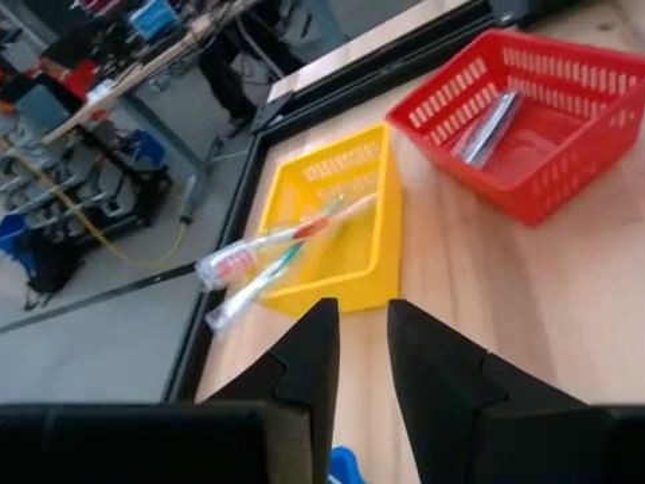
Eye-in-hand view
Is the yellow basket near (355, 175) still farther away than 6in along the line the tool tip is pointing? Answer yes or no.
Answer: Yes
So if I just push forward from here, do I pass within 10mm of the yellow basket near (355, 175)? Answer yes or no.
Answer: No
